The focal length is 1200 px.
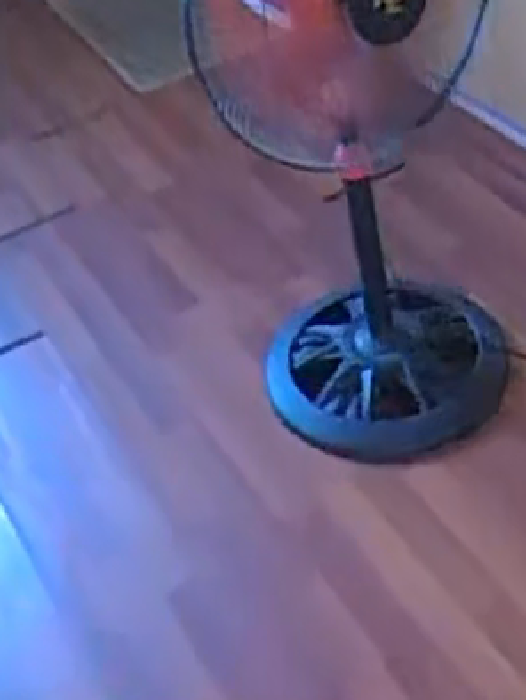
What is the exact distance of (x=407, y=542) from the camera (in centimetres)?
169.4

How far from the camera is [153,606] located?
163.6cm

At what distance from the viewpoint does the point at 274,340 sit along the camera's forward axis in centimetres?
190.1

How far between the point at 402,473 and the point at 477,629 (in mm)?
267

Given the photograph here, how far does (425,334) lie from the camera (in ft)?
6.136

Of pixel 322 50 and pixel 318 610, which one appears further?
pixel 318 610

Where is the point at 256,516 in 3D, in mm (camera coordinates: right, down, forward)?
(-7, 237, 1728)

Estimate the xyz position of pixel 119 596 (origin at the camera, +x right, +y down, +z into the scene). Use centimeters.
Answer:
(-19.1, 33.1, 165.1)

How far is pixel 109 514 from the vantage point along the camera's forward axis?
174.3 centimetres

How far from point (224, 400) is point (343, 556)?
1.061 ft

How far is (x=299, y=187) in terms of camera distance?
204.8 centimetres

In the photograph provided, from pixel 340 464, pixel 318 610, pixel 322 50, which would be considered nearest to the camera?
pixel 322 50

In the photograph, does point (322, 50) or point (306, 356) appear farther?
point (306, 356)

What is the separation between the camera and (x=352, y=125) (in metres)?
1.655

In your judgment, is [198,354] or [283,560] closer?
[283,560]

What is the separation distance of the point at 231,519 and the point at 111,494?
182 millimetres

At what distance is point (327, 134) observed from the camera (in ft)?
5.372

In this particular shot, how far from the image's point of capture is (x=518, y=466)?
1.740 metres

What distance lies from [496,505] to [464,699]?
0.997 feet

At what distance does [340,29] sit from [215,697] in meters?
0.845

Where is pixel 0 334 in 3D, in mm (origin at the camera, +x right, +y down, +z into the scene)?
(-452, -28, 2120)

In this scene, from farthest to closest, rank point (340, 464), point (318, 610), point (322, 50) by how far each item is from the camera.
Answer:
point (340, 464) > point (318, 610) > point (322, 50)

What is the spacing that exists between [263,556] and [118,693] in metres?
0.273
